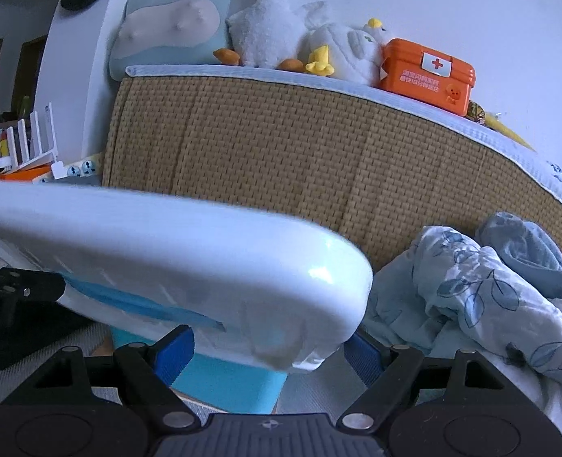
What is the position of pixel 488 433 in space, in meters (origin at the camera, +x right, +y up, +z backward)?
(0.045, -0.041, -0.042)

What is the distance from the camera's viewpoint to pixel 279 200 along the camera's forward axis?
0.535 m

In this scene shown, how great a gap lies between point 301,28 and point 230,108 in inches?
9.93

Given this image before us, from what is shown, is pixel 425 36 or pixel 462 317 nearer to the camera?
pixel 462 317

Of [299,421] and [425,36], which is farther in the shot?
[425,36]

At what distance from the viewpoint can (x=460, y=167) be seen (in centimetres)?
50.4

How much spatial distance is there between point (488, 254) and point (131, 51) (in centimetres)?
78.6

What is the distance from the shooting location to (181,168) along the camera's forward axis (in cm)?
55.7

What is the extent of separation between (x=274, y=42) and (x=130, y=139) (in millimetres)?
358

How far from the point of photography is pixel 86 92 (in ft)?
1.874

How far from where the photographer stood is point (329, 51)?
52.6cm

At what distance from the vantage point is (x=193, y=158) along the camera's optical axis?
1.806 feet

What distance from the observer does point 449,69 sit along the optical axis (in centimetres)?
48.2

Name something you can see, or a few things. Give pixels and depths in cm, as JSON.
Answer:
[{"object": "crumpled leaf-print duvet", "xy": [490, 297], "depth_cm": 25.2}]

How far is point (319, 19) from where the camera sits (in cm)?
54.8

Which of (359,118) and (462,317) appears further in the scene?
(359,118)

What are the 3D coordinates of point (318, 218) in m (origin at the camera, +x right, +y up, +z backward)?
(0.065, 0.018, -0.527)

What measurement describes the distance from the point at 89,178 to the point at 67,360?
0.635 m
